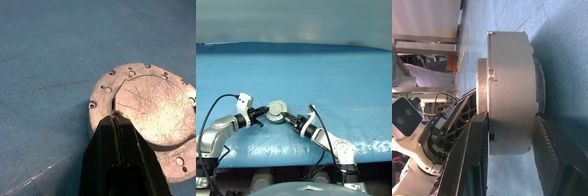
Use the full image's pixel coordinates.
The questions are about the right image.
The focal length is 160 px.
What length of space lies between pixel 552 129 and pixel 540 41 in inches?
3.28

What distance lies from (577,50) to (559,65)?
0.016 meters

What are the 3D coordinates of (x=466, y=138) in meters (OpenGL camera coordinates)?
(-0.010, -0.018, -0.072)

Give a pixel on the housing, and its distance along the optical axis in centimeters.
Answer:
(510, 88), 8.4 centimeters

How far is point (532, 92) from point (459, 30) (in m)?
0.898

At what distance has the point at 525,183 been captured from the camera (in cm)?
15.1

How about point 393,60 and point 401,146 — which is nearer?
point 401,146

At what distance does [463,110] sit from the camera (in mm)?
143

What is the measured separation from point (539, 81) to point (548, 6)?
0.213 ft

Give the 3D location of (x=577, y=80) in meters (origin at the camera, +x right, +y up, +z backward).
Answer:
(0.050, 0.010, -0.092)

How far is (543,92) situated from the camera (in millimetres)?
94

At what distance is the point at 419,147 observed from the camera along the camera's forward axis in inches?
7.38

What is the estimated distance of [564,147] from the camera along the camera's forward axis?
6.4cm

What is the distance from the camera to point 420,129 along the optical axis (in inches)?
7.97

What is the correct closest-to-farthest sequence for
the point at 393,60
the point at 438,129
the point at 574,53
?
1. the point at 574,53
2. the point at 438,129
3. the point at 393,60

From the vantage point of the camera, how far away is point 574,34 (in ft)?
0.305

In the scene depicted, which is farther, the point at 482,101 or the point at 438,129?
the point at 438,129

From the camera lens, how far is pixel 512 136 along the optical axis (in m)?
0.091
